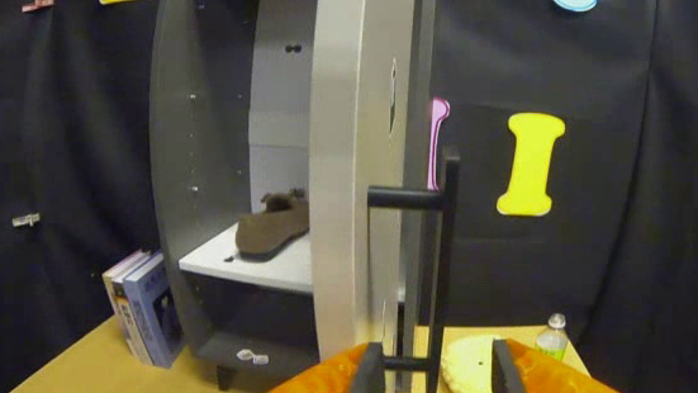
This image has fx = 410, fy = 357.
[request] depth from camera for the brown shoe at (272, 223)
In cm, please.
[reply] Around 63.5 cm
[request] depth from camera for the surface at (655, 202)
In cm, please.
[reply] Around 83.8 cm
[request] depth from camera for the shoe cabinet at (214, 114)
In cm, please.
[reply] Around 65.0 cm
[request] depth from camera for the surface at (146, 190)
In cm, please.
[reply] Around 95.7 cm
[request] depth from camera for the surface at (674, 93)
In cm, please.
[reply] Around 74.2 cm
[request] depth from camera for the surface at (587, 346)
In cm, please.
[reply] Around 106.6 cm
[request] What depth does the camera see the surface at (540, 128) at (cm)?
[reply] Around 87.5 cm
